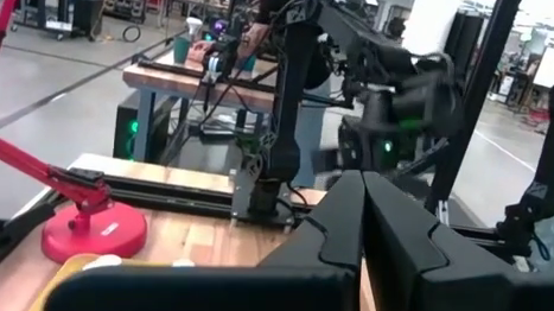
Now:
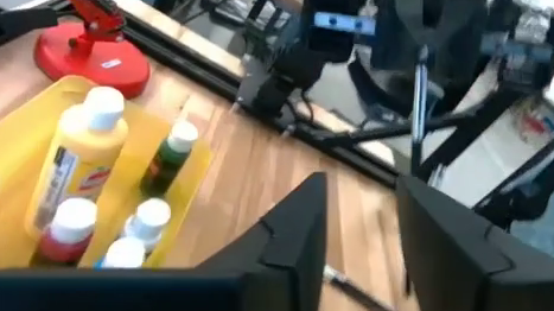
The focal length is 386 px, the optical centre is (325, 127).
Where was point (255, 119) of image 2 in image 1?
[255, 225]
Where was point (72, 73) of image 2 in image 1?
[77, 251]
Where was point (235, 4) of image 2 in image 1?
[220, 119]
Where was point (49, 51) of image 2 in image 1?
[53, 240]
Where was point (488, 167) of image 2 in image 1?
[515, 174]
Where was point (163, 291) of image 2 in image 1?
on the gripper
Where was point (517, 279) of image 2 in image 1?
on the gripper
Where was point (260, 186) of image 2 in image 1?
hidden
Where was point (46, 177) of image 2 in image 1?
out of view
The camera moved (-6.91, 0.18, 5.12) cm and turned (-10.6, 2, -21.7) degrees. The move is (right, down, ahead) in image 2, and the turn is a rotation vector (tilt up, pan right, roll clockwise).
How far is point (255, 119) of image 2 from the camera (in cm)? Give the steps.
In image 1: (255, 225)
Lens distortion: small
Corrected for the turn = (255, 225) rotated by (10.6, -2, 21.7) degrees = (225, 119)
Disparity in x = 225 - 255 = -30 px
Pixels from centre = 225 - 325 = -100 px
Depth = (focal length · move right - pixels from centre · move ahead) / disparity = (386 · (-6.91) - (-100) · 5.12) / (-30) = (-2667.26 - (-512)) / (-30) = -2155.26 / (-30) = 71.8 cm
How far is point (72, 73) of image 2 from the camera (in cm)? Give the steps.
In image 1: (77, 251)
Lens distortion: small
Corrected for the turn = (77, 251) rotated by (10.6, -2, 21.7) degrees = (47, 78)
Disparity in x = 47 - 72 = -25 px
Pixels from centre = 47 - 325 = -278 px
Depth = (focal length · move right - pixels from centre · move ahead) / disparity = (386 · (-6.91) - (-278) · 5.12) / (-25) = (-2667.26 - (-1423.36)) / (-25) = -1243.9 / (-25) = 49.8 cm
